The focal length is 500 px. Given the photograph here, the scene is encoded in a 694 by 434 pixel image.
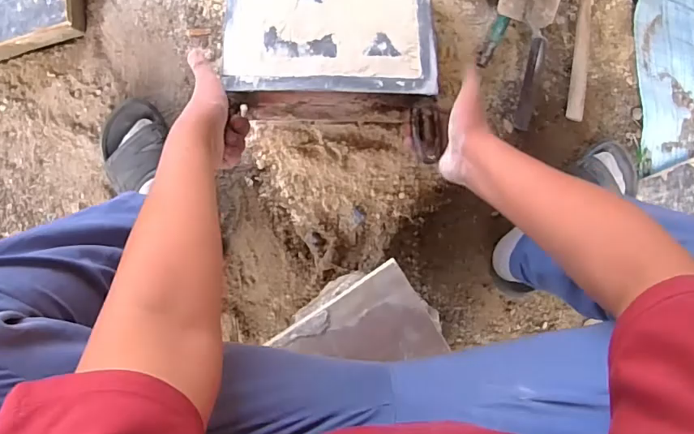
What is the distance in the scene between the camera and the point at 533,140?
714mm

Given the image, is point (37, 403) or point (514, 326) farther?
point (514, 326)

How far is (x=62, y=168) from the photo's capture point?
710mm

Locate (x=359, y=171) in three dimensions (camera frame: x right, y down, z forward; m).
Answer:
(0.018, -0.062, 0.683)

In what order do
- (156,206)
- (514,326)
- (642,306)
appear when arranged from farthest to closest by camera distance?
(514,326), (156,206), (642,306)

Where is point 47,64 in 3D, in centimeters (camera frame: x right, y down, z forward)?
(-47.5, -25.8, 68.0)

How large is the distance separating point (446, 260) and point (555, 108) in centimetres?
28.9

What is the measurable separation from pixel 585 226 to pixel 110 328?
35.2 cm

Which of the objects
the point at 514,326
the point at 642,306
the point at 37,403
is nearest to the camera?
the point at 37,403

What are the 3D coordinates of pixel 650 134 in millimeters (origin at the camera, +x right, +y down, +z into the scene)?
(506, -136, 705)

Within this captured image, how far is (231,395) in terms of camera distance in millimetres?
356

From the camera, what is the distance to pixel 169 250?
32.0cm

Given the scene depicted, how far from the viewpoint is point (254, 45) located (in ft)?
1.806

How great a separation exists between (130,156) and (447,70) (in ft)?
1.551

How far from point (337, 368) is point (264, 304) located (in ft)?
1.020

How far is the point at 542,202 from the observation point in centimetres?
42.5

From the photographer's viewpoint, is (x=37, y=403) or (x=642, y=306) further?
(x=642, y=306)

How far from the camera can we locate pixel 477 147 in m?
0.521

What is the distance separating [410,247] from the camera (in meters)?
0.715

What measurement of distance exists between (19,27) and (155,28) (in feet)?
0.701

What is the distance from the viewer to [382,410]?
0.396 metres

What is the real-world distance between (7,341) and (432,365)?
35.7 centimetres
